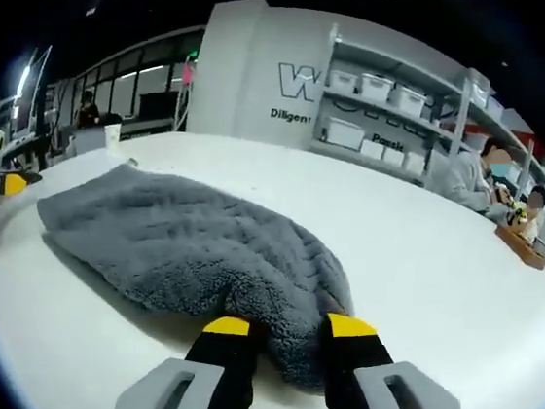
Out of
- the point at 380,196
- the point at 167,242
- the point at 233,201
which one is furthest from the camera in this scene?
the point at 380,196

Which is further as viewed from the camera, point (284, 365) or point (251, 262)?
point (251, 262)

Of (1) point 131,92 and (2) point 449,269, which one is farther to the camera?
(1) point 131,92

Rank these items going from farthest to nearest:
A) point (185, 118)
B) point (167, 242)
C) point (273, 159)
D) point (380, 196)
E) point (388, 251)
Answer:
point (185, 118) → point (273, 159) → point (380, 196) → point (388, 251) → point (167, 242)

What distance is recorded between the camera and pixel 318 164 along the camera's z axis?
70.2 centimetres

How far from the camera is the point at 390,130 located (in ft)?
7.072

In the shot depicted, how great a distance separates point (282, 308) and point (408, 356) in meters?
0.125

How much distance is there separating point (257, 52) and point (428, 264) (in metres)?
2.803

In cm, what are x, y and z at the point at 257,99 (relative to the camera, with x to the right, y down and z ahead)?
(-20.4, -133.5, 238.0)

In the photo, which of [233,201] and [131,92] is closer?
[233,201]

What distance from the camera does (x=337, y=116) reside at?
225.8 cm

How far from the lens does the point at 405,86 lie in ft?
6.131

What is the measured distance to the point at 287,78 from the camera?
221.3 centimetres

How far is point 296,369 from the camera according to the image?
7.1 centimetres

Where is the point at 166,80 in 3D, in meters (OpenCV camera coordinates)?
(-1.922, -2.275, 2.871)

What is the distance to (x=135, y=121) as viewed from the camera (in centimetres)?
194.5

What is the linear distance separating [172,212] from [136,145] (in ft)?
2.181

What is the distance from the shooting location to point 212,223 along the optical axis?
0.531 feet

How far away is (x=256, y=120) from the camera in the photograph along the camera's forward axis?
2490 mm

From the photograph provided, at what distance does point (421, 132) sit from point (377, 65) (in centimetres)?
103.3

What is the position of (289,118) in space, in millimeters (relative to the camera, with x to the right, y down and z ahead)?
(201, -1080, 2412)

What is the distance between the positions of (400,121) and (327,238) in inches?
102.53

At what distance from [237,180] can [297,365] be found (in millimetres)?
365
